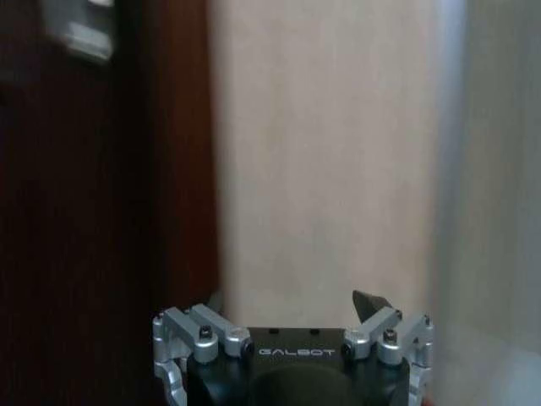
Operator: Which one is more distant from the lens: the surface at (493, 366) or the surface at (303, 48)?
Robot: the surface at (493, 366)
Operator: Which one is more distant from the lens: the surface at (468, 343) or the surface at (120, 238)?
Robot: the surface at (468, 343)
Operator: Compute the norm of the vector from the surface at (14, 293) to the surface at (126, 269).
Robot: 11.3 cm
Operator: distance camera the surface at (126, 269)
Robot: 36.4 cm
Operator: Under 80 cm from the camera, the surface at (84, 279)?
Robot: yes
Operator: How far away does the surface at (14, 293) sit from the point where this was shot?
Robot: 31.7 cm
